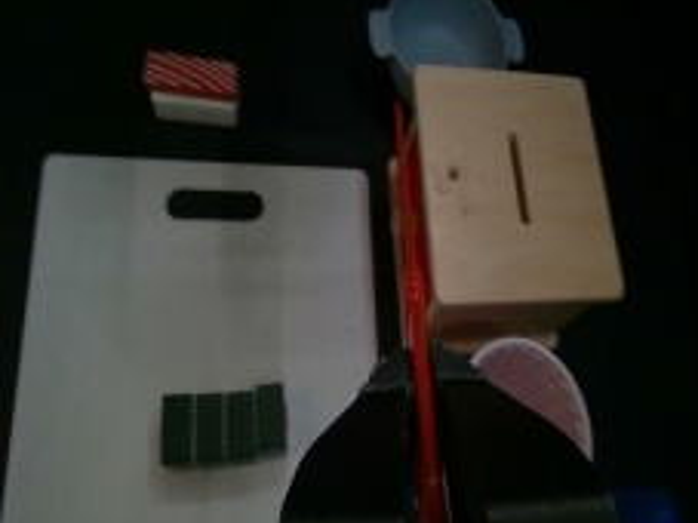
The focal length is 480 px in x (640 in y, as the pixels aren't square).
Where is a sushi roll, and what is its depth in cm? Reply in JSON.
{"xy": [222, 426], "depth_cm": 35.5}
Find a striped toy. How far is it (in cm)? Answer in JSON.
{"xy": [192, 72], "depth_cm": 41.1}
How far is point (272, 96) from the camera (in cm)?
45.6
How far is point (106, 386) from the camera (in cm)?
36.7
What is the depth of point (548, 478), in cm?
7.8
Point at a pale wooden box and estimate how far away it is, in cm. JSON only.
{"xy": [521, 198], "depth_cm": 37.5}
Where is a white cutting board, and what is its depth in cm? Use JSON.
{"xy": [124, 352], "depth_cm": 37.6}
